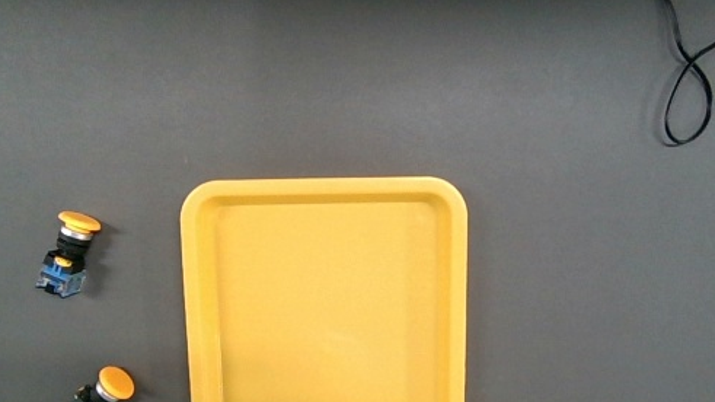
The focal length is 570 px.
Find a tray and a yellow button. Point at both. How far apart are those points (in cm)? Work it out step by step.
Tray: pixel (326, 284), depth ≈ 55.4 cm
Yellow button: pixel (115, 379), depth ≈ 56.3 cm
Offset in the image plane ≈ 23.2 cm
Depth offset = 56.3 - 55.4 = 0.9 cm
Total distance = sqrt(offset in the image plane^2 + depth offset^2) = sqrt(23.2^2 + 0.9^2) = 23.2 cm
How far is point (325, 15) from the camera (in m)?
0.520
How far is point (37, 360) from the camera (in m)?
0.586
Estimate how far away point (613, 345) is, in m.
0.555
